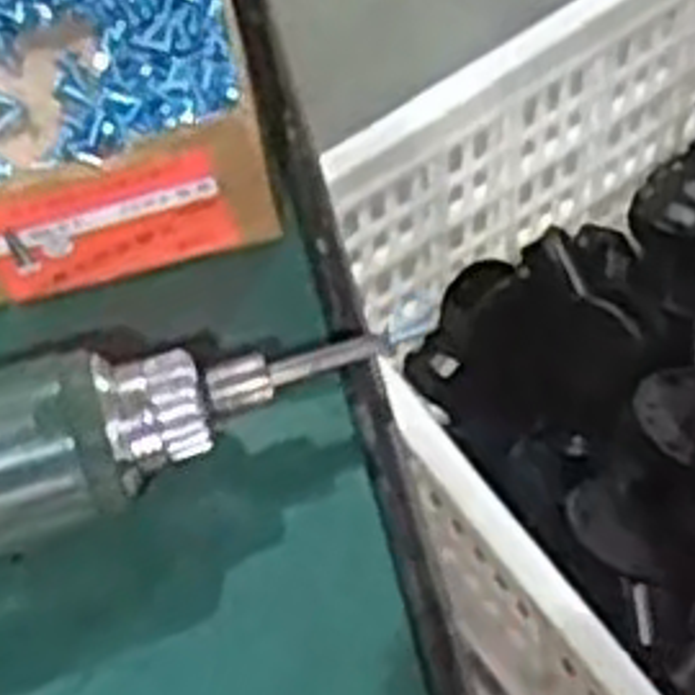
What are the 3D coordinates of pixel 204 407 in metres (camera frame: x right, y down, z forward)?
(-0.034, 0.014, 0.384)

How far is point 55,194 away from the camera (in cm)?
39.3

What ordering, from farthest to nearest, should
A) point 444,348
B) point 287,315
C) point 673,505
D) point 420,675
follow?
point 444,348 → point 673,505 → point 287,315 → point 420,675

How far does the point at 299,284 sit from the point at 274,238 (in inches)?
0.62

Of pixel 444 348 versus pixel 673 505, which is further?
pixel 444 348

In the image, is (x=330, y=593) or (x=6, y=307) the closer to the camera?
(x=330, y=593)

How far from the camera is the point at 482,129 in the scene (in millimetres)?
977

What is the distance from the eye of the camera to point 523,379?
3.571 ft

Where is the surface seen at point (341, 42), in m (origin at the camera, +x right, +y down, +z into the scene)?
(-0.007, -0.313, 1.596)

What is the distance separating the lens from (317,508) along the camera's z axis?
0.396 meters

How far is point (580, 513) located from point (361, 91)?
70.4cm

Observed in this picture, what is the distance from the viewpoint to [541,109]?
0.999m

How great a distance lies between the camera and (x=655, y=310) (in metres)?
1.078

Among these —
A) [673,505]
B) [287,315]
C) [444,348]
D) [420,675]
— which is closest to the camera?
[420,675]

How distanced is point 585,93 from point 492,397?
220 millimetres

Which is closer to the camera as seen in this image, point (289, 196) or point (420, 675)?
point (420, 675)

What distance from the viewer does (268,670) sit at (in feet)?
1.237

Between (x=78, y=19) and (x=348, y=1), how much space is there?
1151mm

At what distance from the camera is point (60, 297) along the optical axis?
1.406 feet

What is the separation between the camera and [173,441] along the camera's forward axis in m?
0.383

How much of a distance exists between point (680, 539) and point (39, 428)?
0.668 meters

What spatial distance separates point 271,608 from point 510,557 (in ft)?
1.383

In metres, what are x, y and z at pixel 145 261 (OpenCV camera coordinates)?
(-0.054, -0.023, 0.427)
